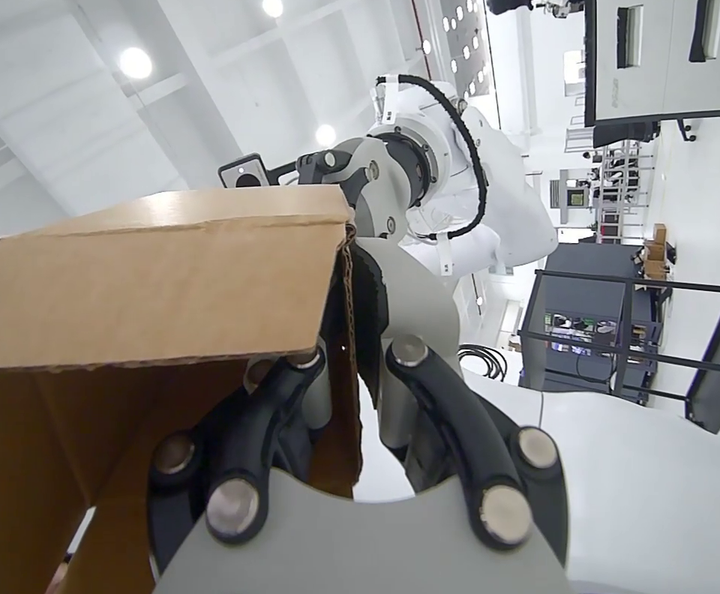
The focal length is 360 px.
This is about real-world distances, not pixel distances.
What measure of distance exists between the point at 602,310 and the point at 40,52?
263.57 inches

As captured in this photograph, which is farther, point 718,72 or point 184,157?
point 184,157

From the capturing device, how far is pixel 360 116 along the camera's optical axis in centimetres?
565.8

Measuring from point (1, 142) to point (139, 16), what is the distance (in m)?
1.958

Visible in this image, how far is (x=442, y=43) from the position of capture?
6227mm

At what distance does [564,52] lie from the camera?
576.9cm

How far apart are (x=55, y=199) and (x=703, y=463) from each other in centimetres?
487.3

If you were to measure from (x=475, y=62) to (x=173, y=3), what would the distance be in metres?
5.300

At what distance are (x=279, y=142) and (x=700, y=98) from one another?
4864 mm

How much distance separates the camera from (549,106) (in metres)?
6.451

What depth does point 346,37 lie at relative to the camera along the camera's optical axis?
516.5 cm

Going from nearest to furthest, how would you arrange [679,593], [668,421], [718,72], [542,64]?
[679,593]
[668,421]
[718,72]
[542,64]

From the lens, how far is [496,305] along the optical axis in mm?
6269

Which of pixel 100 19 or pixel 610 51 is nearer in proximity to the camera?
pixel 610 51

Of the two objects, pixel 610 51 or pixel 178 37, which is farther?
pixel 178 37

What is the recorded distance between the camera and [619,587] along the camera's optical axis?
25.9cm

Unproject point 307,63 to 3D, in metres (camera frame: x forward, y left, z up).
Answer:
(4.835, 0.789, 3.277)

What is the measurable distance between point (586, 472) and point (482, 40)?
799.6 centimetres

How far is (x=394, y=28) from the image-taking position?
5.712 metres

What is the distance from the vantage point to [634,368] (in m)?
4.207

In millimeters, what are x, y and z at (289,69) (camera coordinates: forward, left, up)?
(4695, 999, 3087)

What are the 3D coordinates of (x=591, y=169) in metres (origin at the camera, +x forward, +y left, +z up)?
(6.065, -4.160, 2.264)

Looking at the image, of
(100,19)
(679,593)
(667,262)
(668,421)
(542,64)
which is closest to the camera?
(679,593)
